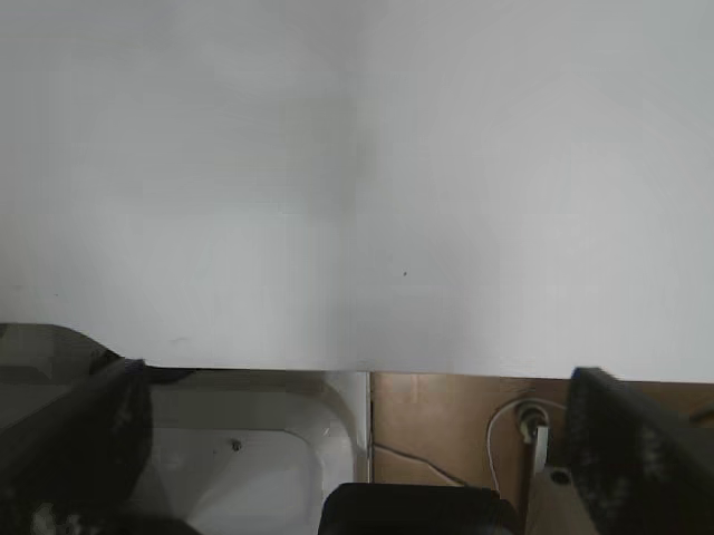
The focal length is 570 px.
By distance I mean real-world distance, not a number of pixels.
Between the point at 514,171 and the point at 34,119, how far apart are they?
0.228m

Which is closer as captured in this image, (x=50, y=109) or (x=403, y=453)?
(x=50, y=109)

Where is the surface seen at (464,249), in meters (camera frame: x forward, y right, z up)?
(0.272, 0.049, 0.003)

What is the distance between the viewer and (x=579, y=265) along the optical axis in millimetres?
270

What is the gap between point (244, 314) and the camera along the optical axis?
28.5 cm

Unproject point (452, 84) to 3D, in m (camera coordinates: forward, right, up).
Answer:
(0.258, 0.041, 0.077)

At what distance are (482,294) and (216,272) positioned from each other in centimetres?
13.0

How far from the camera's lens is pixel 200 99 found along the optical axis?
10.53 inches

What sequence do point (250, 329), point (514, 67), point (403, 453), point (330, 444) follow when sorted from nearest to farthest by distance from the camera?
1. point (514, 67)
2. point (250, 329)
3. point (330, 444)
4. point (403, 453)

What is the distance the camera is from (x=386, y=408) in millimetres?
1012

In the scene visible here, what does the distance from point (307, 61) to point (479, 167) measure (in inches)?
3.63

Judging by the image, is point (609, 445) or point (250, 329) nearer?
point (609, 445)

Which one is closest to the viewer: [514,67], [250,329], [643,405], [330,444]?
[643,405]

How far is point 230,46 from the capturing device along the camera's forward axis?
26.2cm

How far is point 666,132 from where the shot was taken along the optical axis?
25.6cm

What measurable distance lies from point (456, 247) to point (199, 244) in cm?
12.5

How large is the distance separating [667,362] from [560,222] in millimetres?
86

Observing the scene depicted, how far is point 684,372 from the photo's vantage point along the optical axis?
10.88 inches

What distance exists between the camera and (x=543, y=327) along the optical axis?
0.277 meters

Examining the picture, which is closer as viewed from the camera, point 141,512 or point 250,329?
point 250,329

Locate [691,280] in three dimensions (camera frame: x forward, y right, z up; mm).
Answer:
(268, 153, -12)

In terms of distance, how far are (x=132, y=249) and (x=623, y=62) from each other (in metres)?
0.243

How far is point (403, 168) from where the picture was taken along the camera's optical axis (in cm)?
26.7
